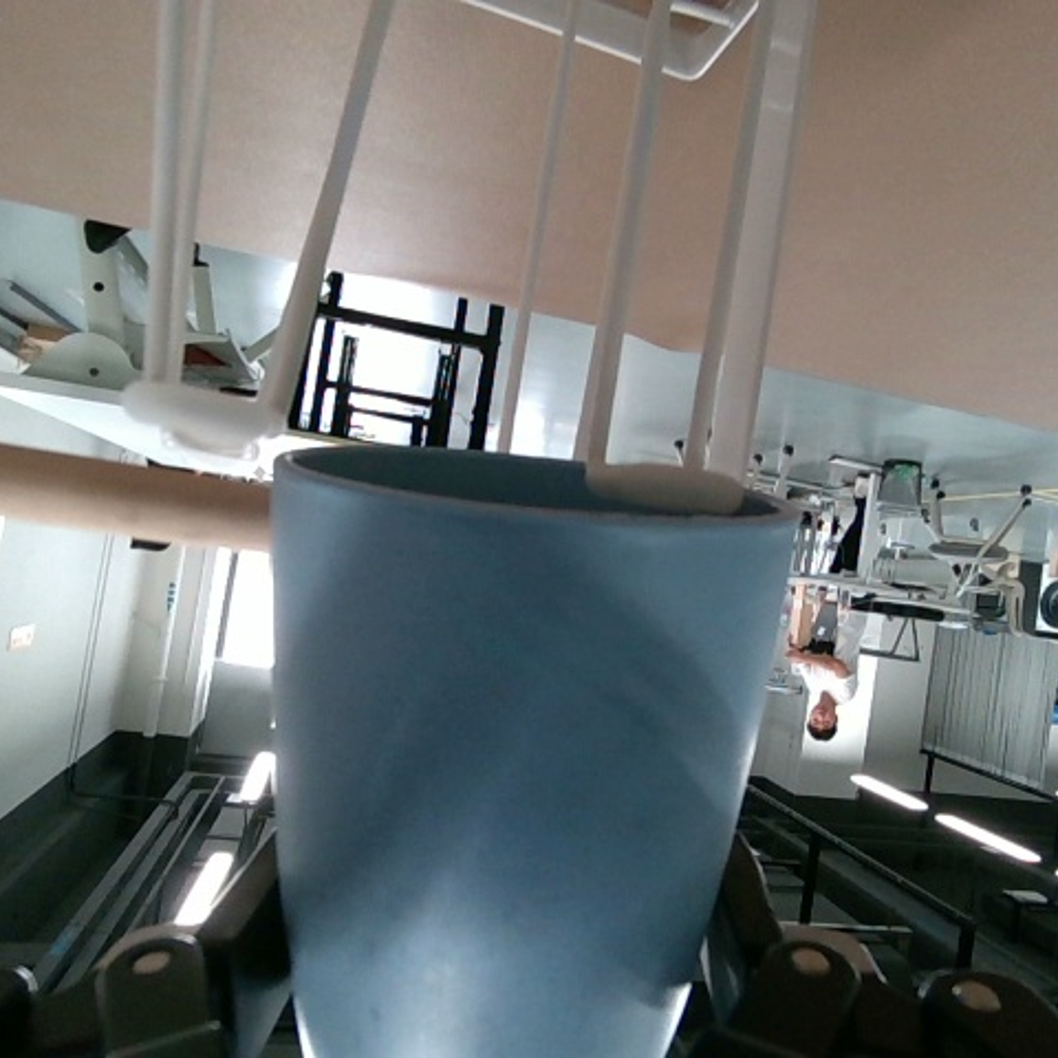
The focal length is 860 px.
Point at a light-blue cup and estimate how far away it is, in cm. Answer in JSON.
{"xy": [523, 660], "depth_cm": 9.0}
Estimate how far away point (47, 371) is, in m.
1.46
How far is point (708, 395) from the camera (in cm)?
15.7
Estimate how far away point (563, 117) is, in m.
0.29
